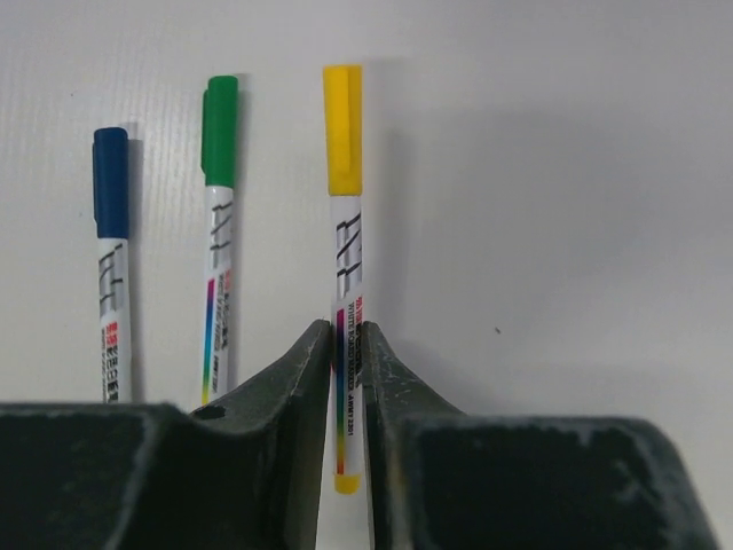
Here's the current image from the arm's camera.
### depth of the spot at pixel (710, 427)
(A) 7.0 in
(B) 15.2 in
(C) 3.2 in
A

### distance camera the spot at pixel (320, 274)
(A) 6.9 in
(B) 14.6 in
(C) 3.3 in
A

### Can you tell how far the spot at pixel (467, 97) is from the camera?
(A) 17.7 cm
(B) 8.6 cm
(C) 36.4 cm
A

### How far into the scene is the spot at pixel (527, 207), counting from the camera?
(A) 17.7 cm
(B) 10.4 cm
A

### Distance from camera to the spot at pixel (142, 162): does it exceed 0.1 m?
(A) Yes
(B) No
A

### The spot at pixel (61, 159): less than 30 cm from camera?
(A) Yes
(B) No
A

